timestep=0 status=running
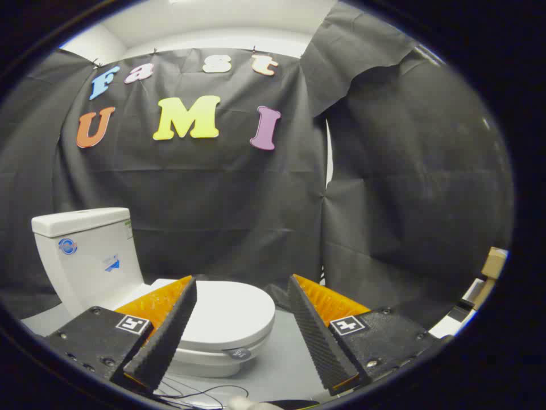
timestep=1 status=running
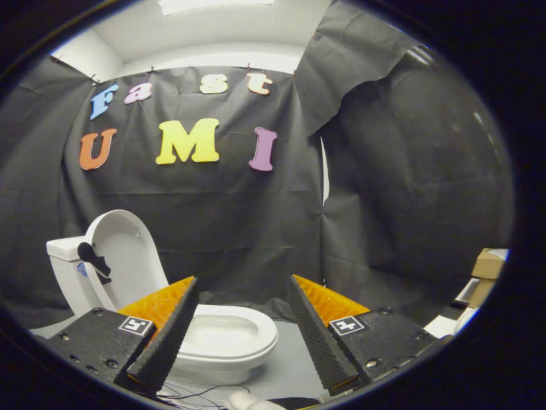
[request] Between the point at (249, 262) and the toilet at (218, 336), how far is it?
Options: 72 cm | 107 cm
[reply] 72 cm
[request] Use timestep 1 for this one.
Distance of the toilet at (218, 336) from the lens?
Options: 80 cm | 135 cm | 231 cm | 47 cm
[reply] 47 cm
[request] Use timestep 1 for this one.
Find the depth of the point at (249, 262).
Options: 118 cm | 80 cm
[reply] 118 cm
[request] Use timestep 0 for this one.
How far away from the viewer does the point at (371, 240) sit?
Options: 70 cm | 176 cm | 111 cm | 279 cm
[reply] 70 cm
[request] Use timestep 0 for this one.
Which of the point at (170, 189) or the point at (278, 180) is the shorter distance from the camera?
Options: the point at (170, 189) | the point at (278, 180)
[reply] the point at (170, 189)
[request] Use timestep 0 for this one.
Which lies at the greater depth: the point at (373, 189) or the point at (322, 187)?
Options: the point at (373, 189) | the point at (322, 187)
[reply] the point at (322, 187)
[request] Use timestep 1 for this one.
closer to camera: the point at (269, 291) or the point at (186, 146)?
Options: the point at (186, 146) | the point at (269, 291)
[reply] the point at (186, 146)
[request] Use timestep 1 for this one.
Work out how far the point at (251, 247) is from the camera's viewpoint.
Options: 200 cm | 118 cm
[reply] 118 cm
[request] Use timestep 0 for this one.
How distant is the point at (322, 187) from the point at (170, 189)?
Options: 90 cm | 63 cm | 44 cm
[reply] 90 cm
